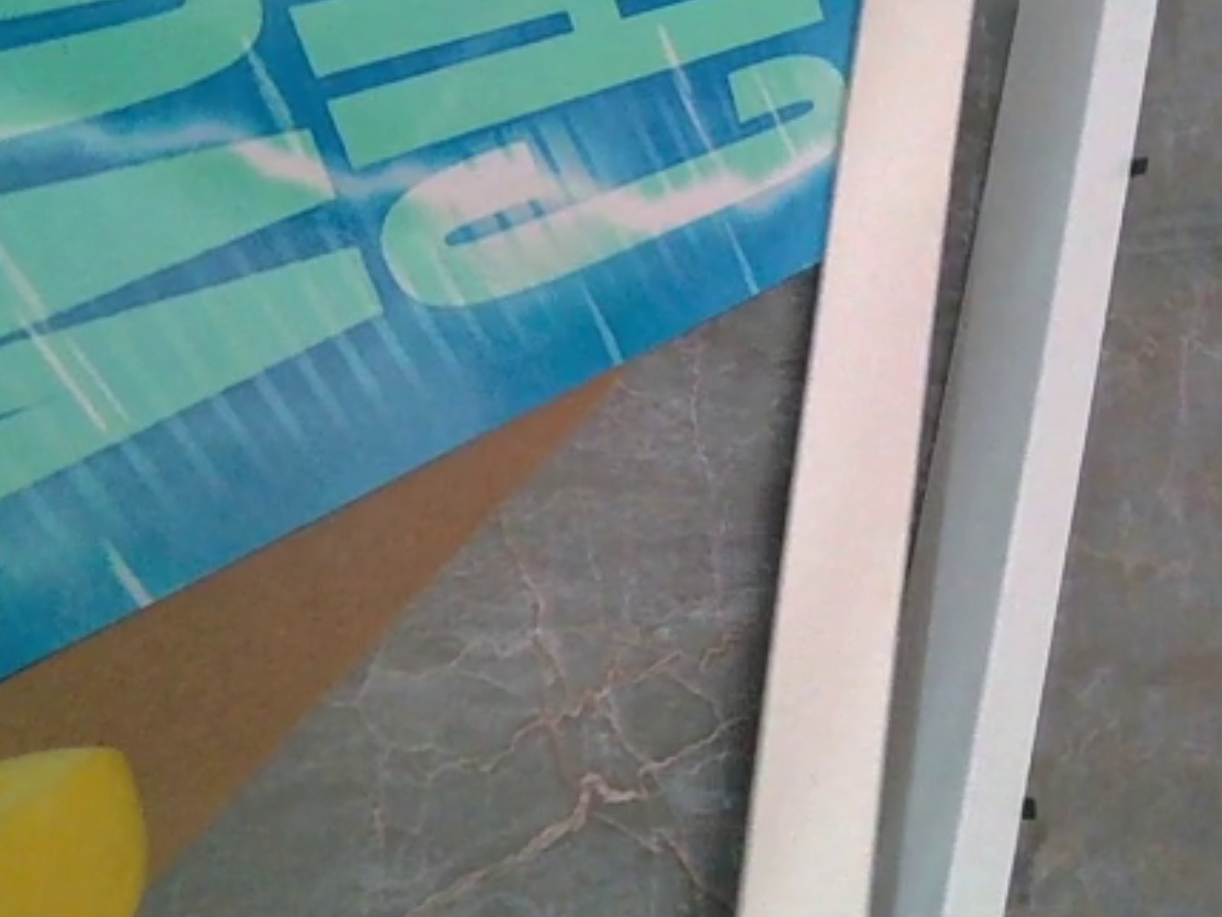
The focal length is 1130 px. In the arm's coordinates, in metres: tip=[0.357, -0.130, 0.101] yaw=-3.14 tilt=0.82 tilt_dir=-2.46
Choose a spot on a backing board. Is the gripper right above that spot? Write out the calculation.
Backing board: at (204, 672)
Spot straight below the gripper: (307, 648)
Offset right in the image ≈ -0.014 m
Offset up in the image ≈ -0.001 m
Image right, in the arm's axes = (cos(yaw), sin(yaw)) = (cos(-3.14), sin(-3.14)) = (-1.000, -0.002)
Image up, in the arm's axes = (-sin(yaw), cos(yaw)) = (0.002, -1.000)
Move = offset right × image right + offset up × image up = -0.014 × (-1.000, -0.002) + (-0.001) × (0.002, -1.000) = (0.014, 0.001) m
Goal = tip + move = (0.357, -0.130) + (0.014, 0.001) = (0.371, -0.129) m
Distance to move = √(0.014² + 0.001²) = 0.014 m
Lined up (within 0.02 m)? 0.014 < 0.02, so yes
